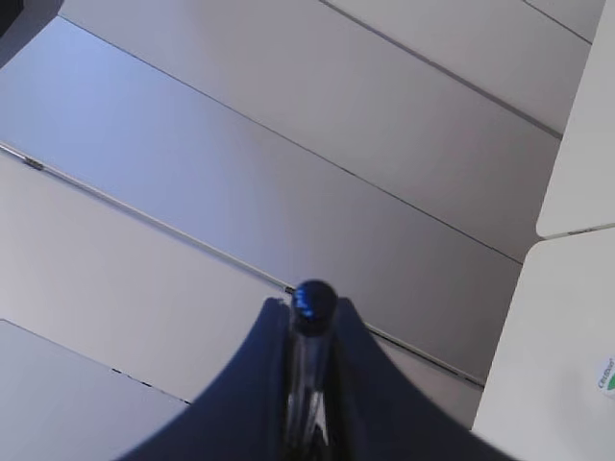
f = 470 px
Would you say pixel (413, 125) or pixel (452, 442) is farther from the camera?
Pixel (413, 125).
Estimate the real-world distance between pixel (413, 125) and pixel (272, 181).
1.7 feet.
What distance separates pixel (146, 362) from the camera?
4.1 feet.
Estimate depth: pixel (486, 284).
4.9 feet.
